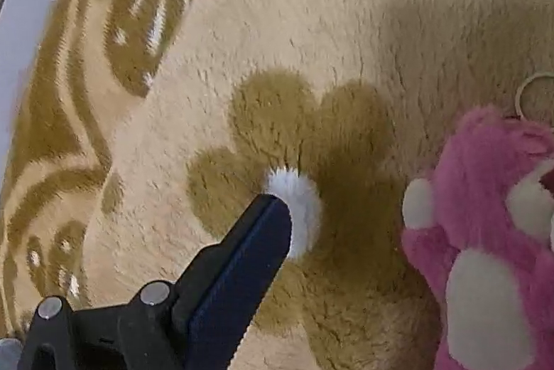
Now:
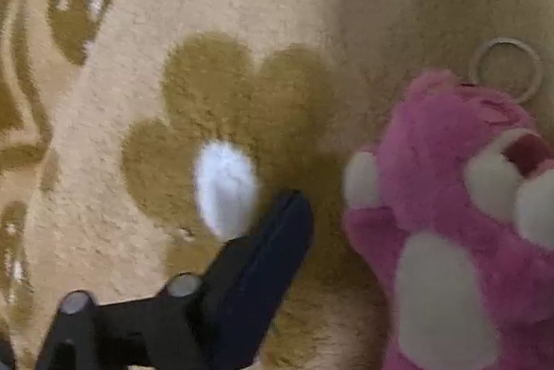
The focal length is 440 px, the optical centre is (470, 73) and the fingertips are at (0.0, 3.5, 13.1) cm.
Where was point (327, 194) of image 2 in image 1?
[386, 215]
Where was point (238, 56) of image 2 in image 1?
[301, 90]
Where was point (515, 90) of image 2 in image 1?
out of view
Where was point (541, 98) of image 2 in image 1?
out of view
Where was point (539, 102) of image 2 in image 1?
out of view
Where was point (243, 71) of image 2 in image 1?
[306, 104]
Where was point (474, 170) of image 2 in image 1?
[516, 196]
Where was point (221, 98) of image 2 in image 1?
[287, 128]
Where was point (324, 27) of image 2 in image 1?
[381, 64]
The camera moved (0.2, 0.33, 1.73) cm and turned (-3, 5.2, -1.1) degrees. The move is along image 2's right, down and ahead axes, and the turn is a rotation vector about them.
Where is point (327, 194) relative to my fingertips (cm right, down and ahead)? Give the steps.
Same point in image 1: (386, 215)
Lens distortion: too large to triangulate
Depth by eye: about 14.2 cm
Right of the camera: about -5.0 cm
Down from the camera: about 4.2 cm
From the fingertips = (right, down, depth) - fingertips = (-5.0, 4.2, 14.2) - (0.0, 3.5, 13.1) = (-5.0, 0.7, 1.1) cm
Would closing now pinch that exact spot? maybe
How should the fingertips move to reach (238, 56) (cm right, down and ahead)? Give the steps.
Same point in image 1: (301, 90)
Lens distortion: too large to triangulate
Depth by eye: about 15.2 cm
Right of the camera: about -8.9 cm
Down from the camera: about -0.6 cm
From the fingertips = (right, down, depth) - fingertips = (-8.9, -0.6, 15.2) - (0.0, 3.5, 13.1) = (-8.9, -4.1, 2.1) cm
Would closing now pinch that exact spot? no
